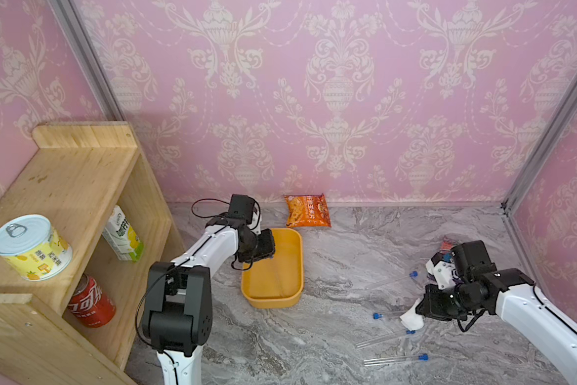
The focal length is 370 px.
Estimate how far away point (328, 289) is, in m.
1.029
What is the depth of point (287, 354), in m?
0.909
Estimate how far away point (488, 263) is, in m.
0.688
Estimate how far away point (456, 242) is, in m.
1.097
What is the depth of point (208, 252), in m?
0.642
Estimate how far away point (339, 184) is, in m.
1.200
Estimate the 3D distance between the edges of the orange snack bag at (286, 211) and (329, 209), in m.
0.141
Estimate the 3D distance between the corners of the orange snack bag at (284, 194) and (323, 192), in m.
0.132
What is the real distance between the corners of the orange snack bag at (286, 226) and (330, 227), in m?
0.140
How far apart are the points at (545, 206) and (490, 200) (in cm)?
19.7
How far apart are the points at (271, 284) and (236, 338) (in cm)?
16.9
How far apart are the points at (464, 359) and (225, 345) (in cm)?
59.2
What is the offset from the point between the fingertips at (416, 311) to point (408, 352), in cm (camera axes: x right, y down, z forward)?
-0.6, 11.2, 4.8
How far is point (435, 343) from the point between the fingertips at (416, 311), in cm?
13.3
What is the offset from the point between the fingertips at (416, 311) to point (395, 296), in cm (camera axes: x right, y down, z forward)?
-1.4, -1.1, 15.3
